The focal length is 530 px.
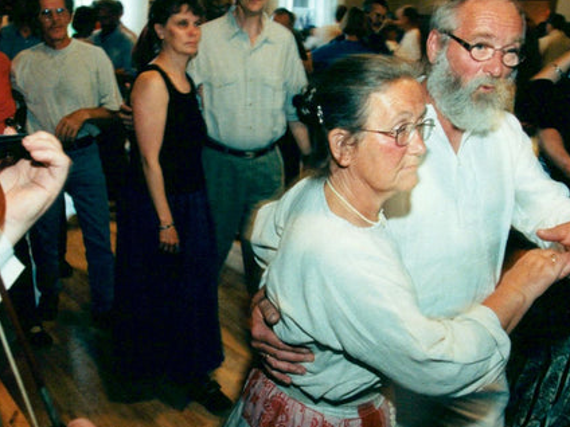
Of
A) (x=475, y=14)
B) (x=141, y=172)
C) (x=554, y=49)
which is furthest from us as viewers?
(x=554, y=49)

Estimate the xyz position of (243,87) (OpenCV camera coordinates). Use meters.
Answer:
(-0.23, -0.67, 2.84)

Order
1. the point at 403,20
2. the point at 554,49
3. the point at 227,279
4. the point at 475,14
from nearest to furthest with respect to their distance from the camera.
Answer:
1. the point at 475,14
2. the point at 227,279
3. the point at 554,49
4. the point at 403,20

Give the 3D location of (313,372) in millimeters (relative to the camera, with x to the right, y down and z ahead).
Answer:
(66, 385, 1275)

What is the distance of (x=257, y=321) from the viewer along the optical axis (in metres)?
1.37

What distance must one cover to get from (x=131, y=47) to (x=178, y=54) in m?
2.89

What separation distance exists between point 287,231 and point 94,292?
2.18m

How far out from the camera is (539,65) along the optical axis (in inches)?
207

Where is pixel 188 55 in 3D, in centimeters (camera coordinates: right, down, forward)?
(-44, -71, 235)

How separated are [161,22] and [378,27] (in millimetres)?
4982

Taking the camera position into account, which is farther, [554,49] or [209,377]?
[554,49]

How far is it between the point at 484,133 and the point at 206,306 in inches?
57.4

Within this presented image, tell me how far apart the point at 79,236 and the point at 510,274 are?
12.3 ft

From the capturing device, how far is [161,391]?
100 inches

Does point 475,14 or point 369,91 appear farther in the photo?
point 475,14

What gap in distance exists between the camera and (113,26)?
473 centimetres

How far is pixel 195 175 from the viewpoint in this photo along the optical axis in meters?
2.41

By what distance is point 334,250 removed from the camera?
1110 mm

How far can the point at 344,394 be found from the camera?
50.5 inches

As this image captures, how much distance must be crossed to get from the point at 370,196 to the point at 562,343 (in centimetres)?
147

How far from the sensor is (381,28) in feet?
22.4

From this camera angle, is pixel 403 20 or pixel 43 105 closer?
pixel 43 105

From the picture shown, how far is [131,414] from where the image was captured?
2378 millimetres
